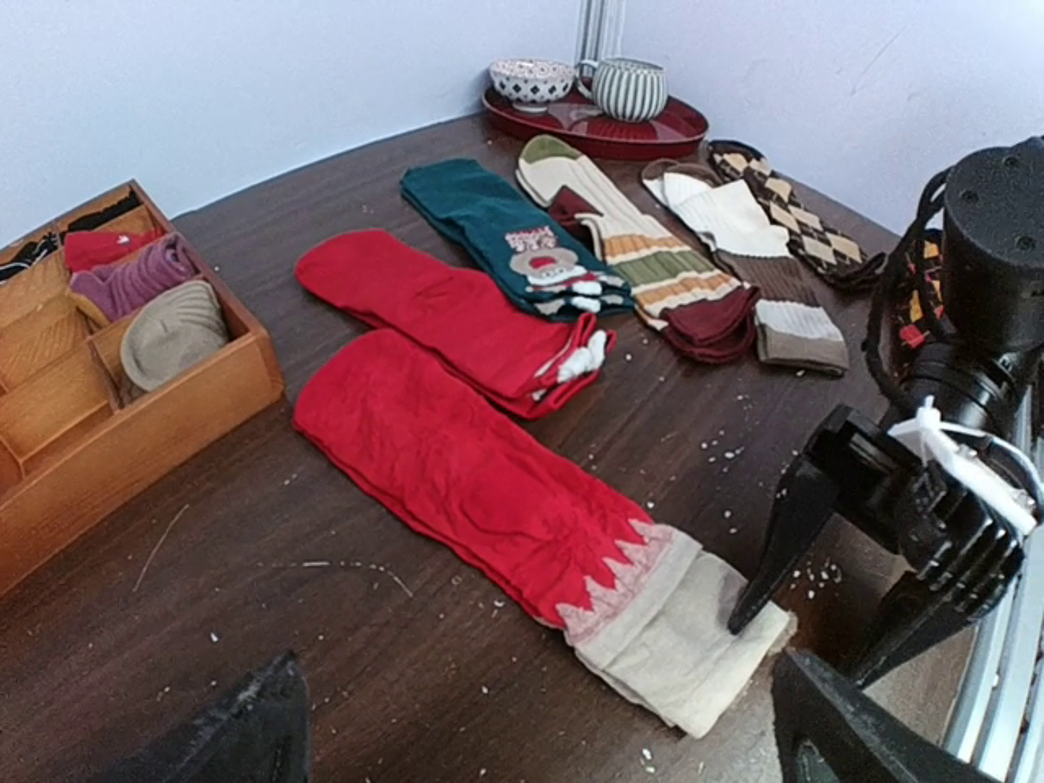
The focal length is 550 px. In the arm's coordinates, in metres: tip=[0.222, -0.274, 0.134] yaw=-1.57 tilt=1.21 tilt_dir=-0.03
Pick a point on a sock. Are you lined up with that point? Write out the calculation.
Sock: pixel (527, 362)
Going straight down, the gripper lands at: (517, 765)
Gap right in the image: about -0.001 m
Gap up in the image: about 0.207 m
Image right, in the arm's axes = (cos(yaw), sin(yaw)) = (cos(-1.57), sin(-1.57)) = (0.001, -1.000)
Image up, in the arm's axes = (-sin(yaw), cos(yaw)) = (1.000, 0.001)
Move = gap right * image right + gap up * image up = -0.001 * (0.001, -1.000) + 0.207 * (1.000, 0.001) = (0.207, 0.001) m
Goal = tip + move = (0.222, -0.274) + (0.207, 0.001) = (0.429, -0.273) m
Distance to move = sqrt(0.207^2 + 0.001^2) = 0.207 m
Lined up (within 0.02 m)? 0.207 >= 0.02, so no
